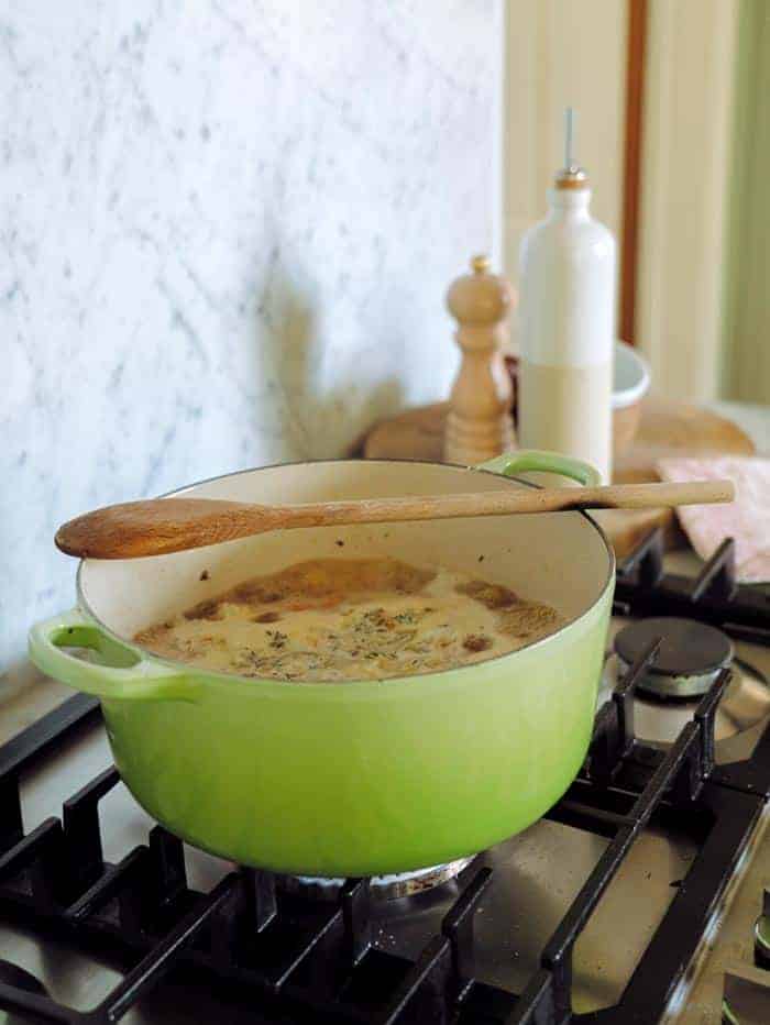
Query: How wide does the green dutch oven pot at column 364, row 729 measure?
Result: 248 mm
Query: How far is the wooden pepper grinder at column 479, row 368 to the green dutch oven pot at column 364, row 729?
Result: 595 mm
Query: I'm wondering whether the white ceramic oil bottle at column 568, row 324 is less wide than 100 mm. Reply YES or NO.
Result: YES
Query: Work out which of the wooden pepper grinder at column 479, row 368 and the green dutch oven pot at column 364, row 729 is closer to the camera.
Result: The green dutch oven pot
